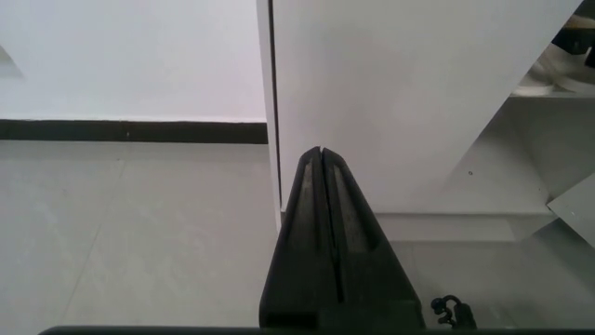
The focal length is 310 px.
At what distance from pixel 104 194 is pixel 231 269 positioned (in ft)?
1.21

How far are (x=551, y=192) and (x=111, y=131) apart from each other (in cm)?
99.7

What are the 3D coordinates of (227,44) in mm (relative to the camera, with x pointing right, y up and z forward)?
(-133, 252, 591)

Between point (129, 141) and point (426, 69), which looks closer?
point (426, 69)

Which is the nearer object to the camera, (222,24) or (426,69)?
(426,69)

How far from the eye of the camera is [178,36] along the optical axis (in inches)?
22.90

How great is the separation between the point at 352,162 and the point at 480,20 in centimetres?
22.4

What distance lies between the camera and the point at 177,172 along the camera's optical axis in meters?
0.76

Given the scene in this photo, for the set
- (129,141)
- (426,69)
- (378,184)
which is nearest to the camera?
(426,69)

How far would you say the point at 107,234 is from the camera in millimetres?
668

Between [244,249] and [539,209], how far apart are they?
1.923 ft

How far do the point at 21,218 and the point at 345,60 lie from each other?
0.81 metres

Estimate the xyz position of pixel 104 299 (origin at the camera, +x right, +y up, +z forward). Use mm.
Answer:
(-380, -255, 595)

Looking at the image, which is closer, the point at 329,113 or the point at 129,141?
the point at 329,113

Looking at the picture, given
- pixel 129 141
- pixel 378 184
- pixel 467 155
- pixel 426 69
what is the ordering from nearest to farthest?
pixel 426 69
pixel 378 184
pixel 467 155
pixel 129 141

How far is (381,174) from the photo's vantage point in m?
0.46

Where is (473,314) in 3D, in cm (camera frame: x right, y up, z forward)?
(36.1, -28.7, 59.5)

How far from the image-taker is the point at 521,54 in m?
0.29

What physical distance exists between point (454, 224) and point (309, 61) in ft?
1.84

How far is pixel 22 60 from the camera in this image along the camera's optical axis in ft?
2.04

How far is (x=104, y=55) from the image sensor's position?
61.3 centimetres

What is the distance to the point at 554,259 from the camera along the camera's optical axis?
65.8cm

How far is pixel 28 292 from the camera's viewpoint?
0.60 meters
